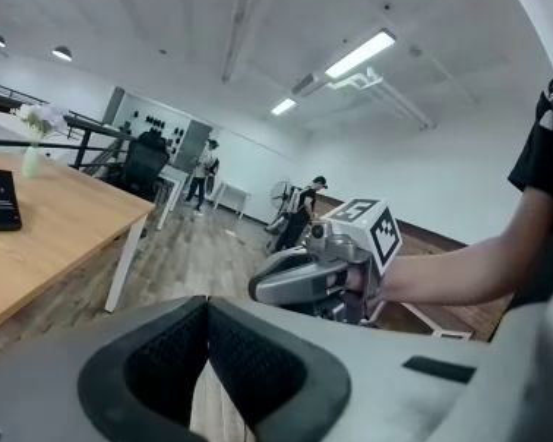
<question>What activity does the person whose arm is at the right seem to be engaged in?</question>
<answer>Operating a hand-held gripper</answer>
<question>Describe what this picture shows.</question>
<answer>A tilted wide-angle view of a white-walled room with a wooden floor shows a hand-held gripper with black-and-white markers on an arm at the right, a wooden table with a vase of flowers at the left, and people standing in the background.</answer>
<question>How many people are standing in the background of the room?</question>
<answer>Two people are standing in the background.</answer>
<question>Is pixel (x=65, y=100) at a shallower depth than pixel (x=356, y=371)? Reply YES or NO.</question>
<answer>NO</answer>
